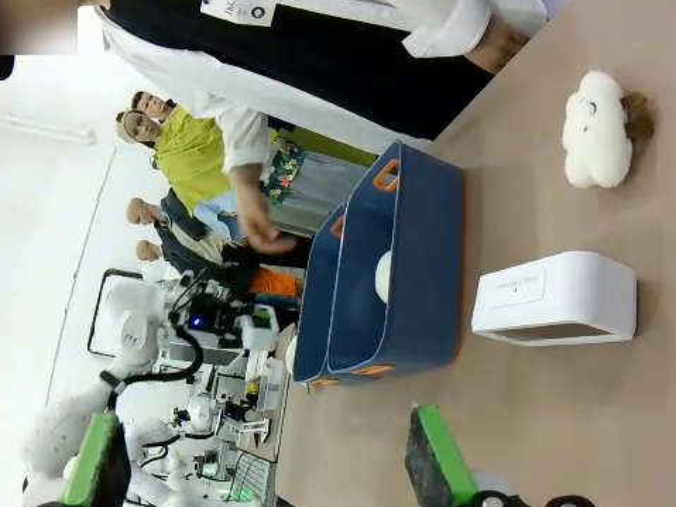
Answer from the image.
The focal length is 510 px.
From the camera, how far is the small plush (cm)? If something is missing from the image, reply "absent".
34 cm.
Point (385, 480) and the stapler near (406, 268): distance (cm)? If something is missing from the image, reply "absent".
absent
